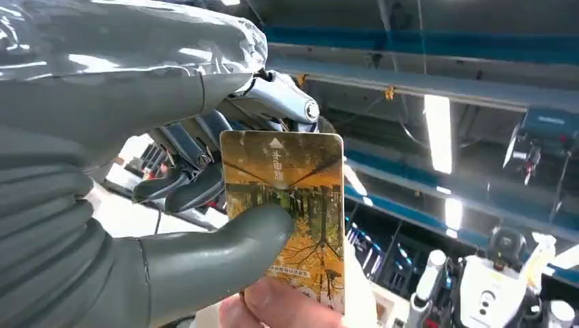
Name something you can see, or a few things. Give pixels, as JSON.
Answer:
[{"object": "card", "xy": [295, 206]}]

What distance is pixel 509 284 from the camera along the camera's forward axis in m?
1.471

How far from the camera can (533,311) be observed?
1441mm
